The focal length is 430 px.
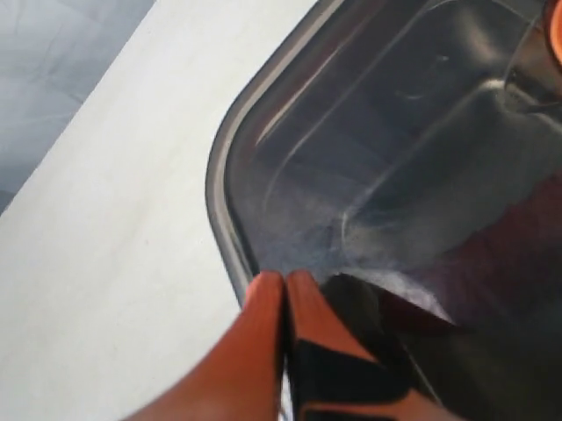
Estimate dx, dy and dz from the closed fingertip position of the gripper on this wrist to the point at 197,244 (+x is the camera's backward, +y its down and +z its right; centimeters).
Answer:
(-16.2, 0.3, -5.6)

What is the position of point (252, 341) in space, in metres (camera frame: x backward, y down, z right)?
(-0.081, 0.028, -0.005)

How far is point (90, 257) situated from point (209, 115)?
0.536 feet

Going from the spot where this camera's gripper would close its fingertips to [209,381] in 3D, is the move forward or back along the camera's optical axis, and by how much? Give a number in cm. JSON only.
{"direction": "back", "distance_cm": 5.1}

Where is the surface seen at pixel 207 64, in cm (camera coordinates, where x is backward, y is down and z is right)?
(-32.9, -9.6, -5.5)

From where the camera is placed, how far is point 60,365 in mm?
346

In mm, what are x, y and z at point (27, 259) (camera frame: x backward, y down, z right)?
(-441, 69, -255)

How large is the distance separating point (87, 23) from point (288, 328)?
50.0cm

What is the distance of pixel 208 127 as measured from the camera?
12.08 inches

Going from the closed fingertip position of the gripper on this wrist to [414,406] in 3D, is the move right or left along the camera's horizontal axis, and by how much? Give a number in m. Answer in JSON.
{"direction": "right", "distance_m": 0.017}

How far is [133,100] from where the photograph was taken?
1.284 ft

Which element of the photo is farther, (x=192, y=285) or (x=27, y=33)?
(x=27, y=33)

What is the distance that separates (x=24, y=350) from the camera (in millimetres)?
392

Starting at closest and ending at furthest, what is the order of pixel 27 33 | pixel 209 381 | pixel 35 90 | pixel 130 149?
1. pixel 209 381
2. pixel 130 149
3. pixel 27 33
4. pixel 35 90

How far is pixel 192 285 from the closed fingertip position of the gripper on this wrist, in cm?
16.6

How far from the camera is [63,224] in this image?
412mm

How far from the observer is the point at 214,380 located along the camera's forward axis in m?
0.069

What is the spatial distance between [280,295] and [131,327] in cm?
23.7

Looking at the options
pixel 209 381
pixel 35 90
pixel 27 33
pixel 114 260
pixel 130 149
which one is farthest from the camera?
pixel 35 90

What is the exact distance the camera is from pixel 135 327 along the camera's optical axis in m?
0.298

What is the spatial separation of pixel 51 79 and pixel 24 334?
0.298m

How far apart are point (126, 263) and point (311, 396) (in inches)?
11.46

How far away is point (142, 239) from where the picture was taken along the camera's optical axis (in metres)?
0.322

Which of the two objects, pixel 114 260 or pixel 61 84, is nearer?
pixel 114 260

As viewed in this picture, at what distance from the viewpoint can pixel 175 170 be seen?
320mm

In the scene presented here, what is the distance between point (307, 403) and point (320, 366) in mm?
12

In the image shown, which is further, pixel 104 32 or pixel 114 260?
pixel 104 32
